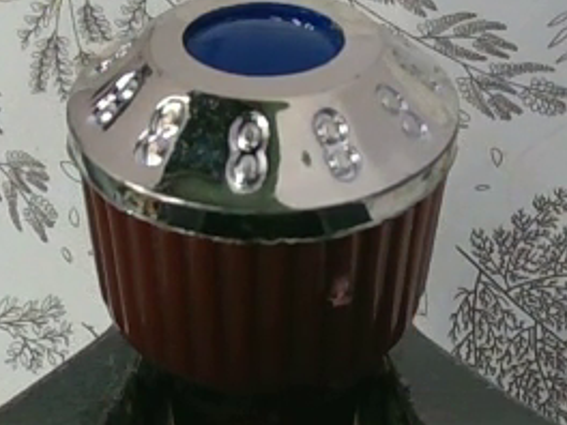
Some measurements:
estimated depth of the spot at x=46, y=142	274 millimetres
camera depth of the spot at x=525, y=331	226 millimetres
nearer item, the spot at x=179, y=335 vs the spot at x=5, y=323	the spot at x=179, y=335
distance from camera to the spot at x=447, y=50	246 millimetres
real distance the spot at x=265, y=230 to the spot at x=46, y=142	220 millimetres
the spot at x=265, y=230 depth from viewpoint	69 millimetres
